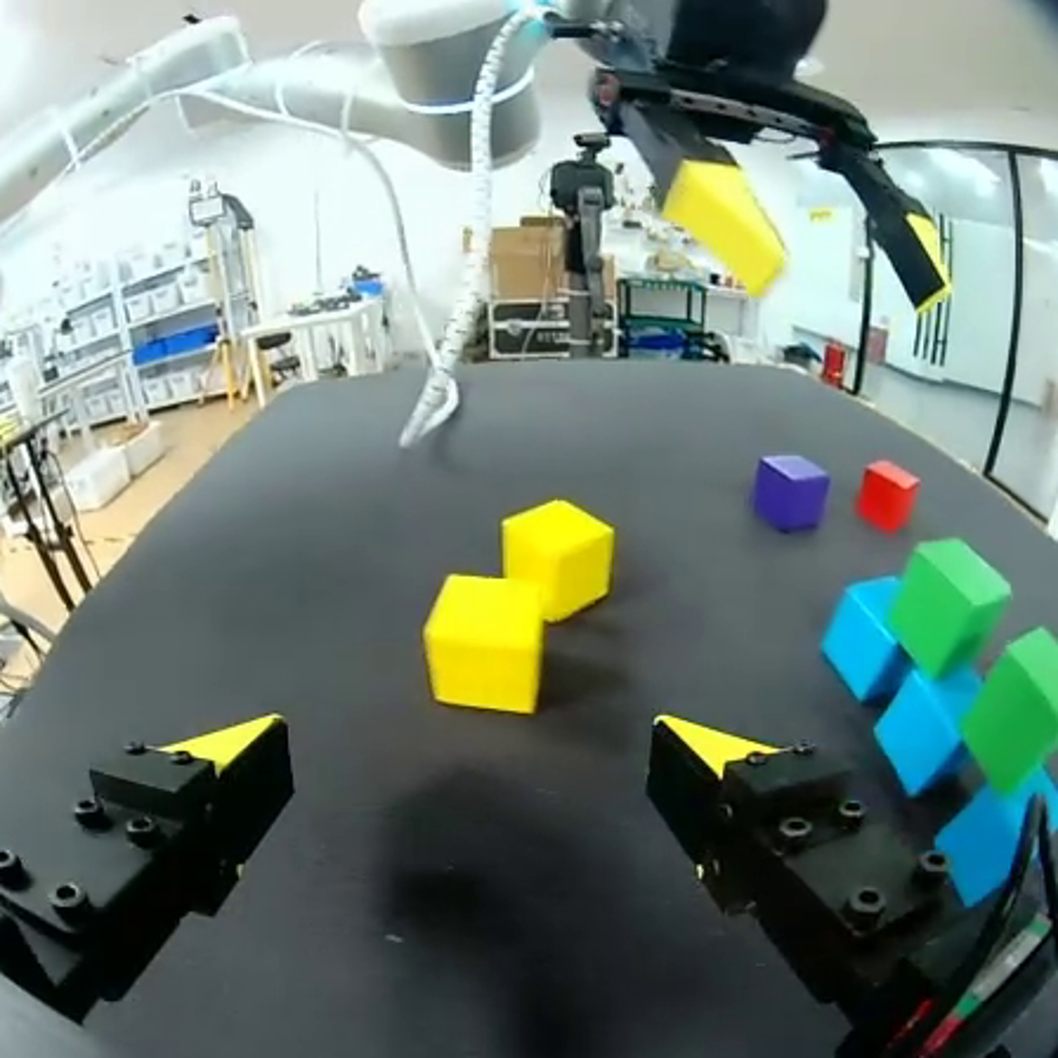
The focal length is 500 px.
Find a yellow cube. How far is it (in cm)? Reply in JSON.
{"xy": [485, 631], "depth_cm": 13.7}
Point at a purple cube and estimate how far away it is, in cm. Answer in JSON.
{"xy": [789, 497], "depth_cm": 21.7}
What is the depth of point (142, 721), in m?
0.142
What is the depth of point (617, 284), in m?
3.596
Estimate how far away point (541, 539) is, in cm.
17.6
